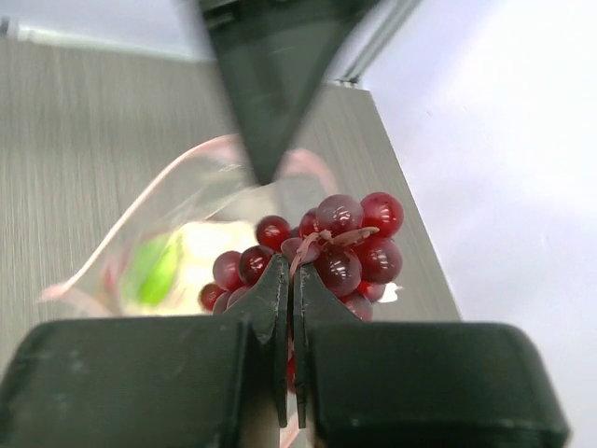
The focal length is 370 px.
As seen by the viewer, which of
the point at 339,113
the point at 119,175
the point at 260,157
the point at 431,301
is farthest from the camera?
the point at 339,113

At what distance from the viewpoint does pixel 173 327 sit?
35mm

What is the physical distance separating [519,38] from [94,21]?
66.3 cm

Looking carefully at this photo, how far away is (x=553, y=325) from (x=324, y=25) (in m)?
0.577

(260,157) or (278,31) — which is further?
(260,157)

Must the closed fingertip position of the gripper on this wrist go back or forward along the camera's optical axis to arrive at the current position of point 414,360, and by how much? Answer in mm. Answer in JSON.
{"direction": "back", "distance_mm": 117}

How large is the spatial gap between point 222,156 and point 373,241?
0.086m

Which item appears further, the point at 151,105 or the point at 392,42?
the point at 392,42

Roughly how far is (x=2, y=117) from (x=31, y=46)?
13.2cm

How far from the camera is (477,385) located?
0.031 meters

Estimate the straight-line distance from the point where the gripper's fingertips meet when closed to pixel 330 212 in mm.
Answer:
28

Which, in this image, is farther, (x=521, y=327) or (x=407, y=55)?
(x=407, y=55)

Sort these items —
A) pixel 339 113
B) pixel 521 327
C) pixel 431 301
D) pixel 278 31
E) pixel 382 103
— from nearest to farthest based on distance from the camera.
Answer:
pixel 278 31
pixel 521 327
pixel 431 301
pixel 339 113
pixel 382 103

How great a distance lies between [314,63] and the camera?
156 millimetres

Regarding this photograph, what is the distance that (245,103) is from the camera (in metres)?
0.158

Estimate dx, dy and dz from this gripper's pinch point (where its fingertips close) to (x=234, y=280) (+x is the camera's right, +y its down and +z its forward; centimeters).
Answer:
(-2.8, 0.9, 2.3)

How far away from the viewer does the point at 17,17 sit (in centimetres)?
54.9

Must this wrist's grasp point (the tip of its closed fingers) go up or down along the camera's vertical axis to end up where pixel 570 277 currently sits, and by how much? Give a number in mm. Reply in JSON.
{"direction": "down", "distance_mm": 58}

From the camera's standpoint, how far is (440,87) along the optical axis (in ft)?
2.220

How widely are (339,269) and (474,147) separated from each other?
583 mm

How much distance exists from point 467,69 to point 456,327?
710 mm

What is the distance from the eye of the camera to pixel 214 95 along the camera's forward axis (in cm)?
62.2

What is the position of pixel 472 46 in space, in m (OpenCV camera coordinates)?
(0.294, -0.302, 0.616)

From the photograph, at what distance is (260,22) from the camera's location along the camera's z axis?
14.5 centimetres

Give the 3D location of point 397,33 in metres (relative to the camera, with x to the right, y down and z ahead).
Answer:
(0.204, -0.397, 0.755)

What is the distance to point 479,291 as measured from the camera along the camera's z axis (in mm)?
633

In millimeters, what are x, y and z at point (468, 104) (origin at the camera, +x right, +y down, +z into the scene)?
(293, -208, 630)
